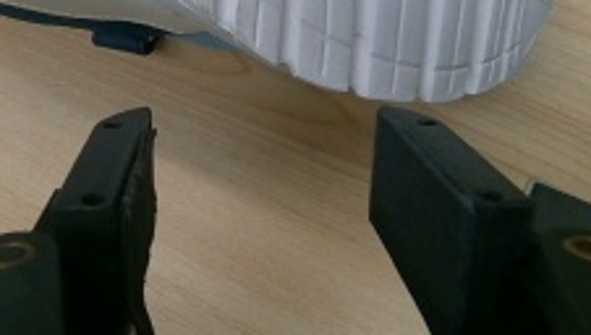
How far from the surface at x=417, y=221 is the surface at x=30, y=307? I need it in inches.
Around 2.2 inches.
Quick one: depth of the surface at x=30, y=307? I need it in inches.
Around 2.3 inches.
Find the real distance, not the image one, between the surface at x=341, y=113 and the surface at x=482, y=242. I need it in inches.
Around 4.8 inches.
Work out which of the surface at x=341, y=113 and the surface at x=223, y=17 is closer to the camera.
The surface at x=223, y=17.
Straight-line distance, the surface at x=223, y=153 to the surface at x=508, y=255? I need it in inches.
Around 5.1 inches.
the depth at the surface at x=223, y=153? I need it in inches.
Around 7.8 inches.
